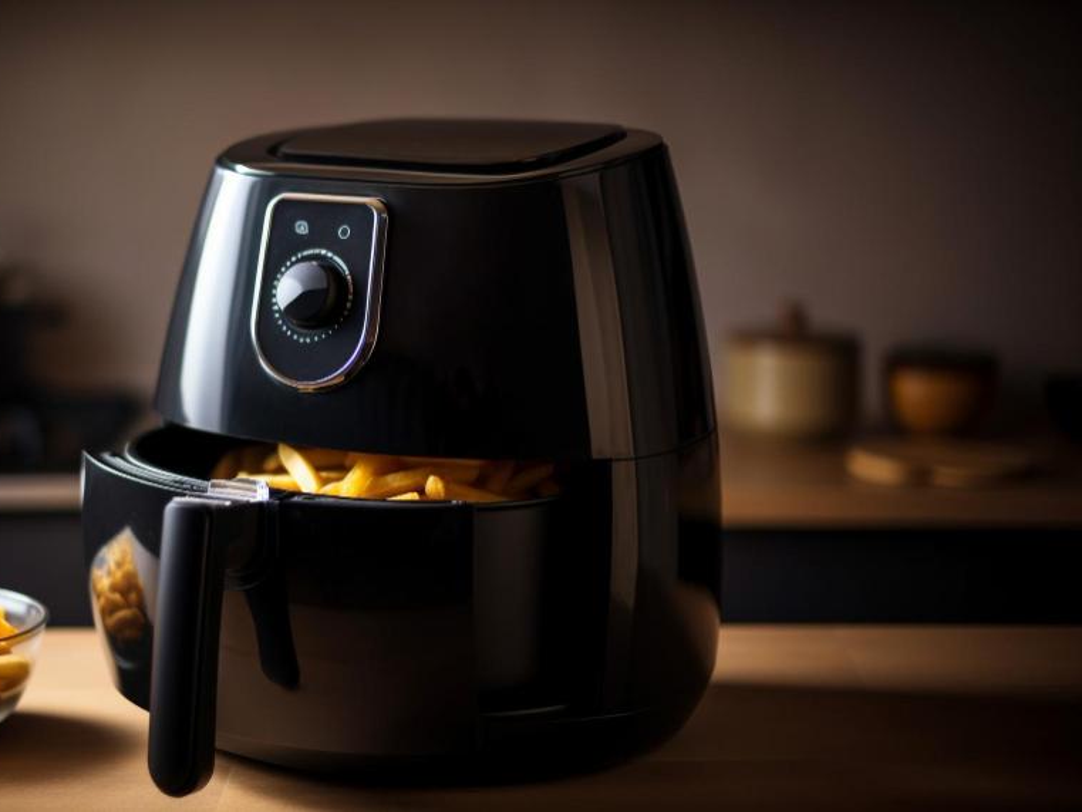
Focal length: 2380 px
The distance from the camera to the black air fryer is 1.18 meters.
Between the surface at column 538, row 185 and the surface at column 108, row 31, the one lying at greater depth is the surface at column 108, row 31.
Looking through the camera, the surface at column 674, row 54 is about 2.58 meters away.
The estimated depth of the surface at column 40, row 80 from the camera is 2.62 meters.
